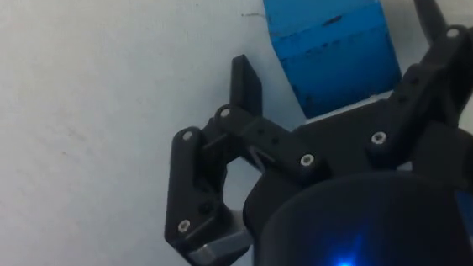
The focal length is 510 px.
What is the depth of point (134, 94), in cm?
29.2
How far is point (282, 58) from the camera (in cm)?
22.6
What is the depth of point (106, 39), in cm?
27.0
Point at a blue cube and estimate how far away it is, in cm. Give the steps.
Pixel: (331, 42)
Edge pixels: (280, 59), (384, 17)
Size in pixels = √((384 − 280)² + (59 − 17)²) = 112 px
Actual size ≈ 4.8 cm
Distance = focal length × actual size ÷ size in pixels = 510 × 4.8 ÷ 112 = 21.9 cm
